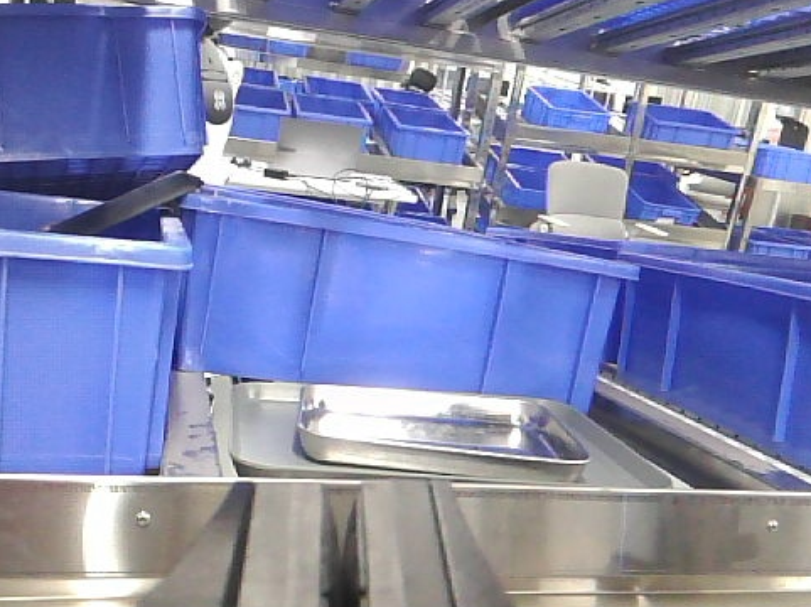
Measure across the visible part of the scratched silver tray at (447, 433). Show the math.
True size: about 23.8 cm
Endpoints: (299, 423), (580, 443)
Size in the image = sqrt((580 - 299)^2 + (443 - 423)^2) = 282 px
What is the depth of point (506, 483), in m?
0.60
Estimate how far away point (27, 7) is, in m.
0.94
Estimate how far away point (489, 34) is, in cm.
127.5
